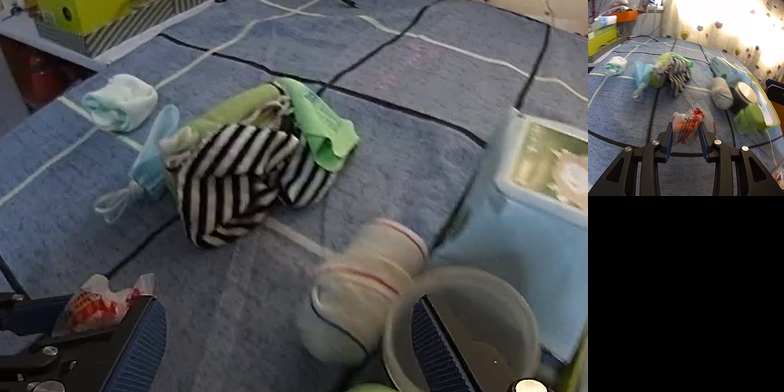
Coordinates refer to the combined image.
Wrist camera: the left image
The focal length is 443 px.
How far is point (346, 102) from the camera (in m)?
0.389
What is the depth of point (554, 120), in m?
0.351
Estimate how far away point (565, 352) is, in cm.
17.6
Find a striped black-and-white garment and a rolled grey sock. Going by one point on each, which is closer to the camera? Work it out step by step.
Striped black-and-white garment: at (237, 187), depth ≈ 28.1 cm
Rolled grey sock: at (359, 294), depth ≈ 20.7 cm
Depths: 20.7 < 28.1
Closer to the camera: rolled grey sock
